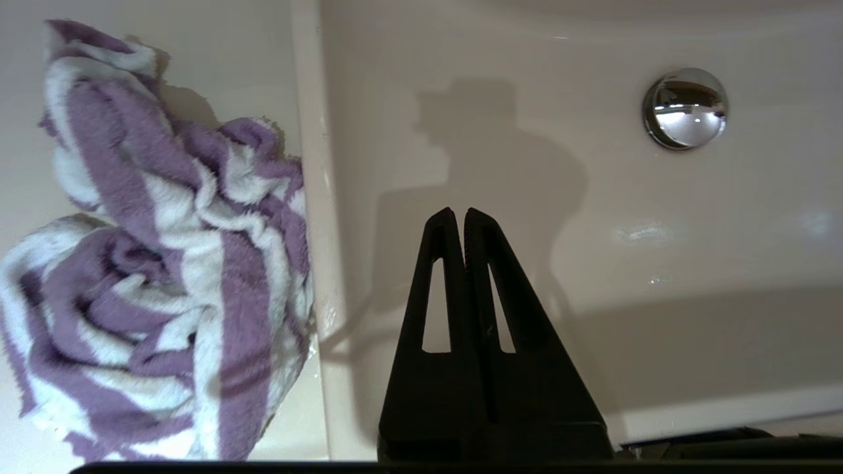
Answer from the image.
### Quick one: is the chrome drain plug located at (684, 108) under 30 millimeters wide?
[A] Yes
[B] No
B

